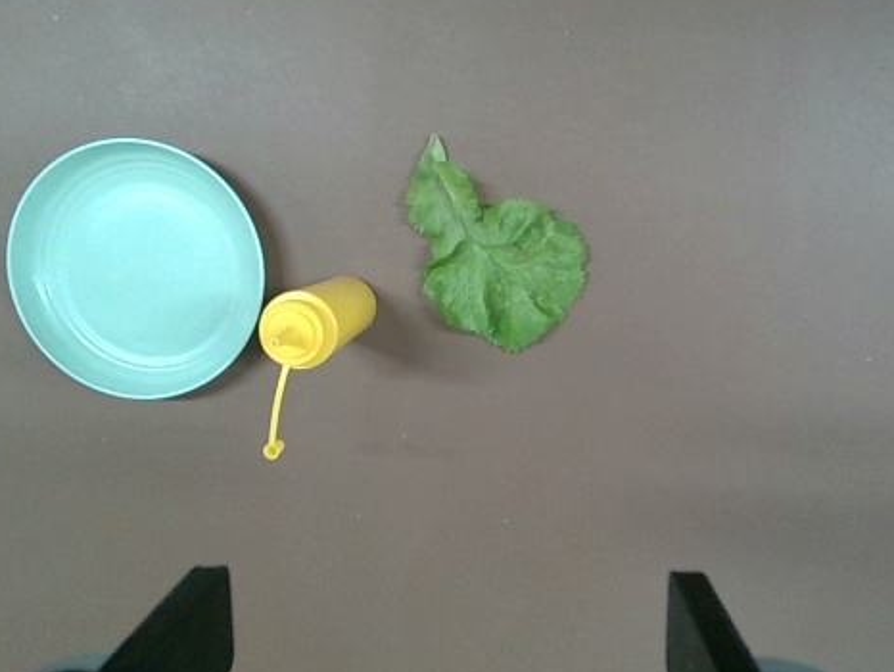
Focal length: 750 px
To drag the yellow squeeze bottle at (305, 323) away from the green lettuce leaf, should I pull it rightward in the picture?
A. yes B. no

B

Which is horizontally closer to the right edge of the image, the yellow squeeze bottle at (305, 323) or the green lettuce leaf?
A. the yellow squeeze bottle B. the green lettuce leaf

B

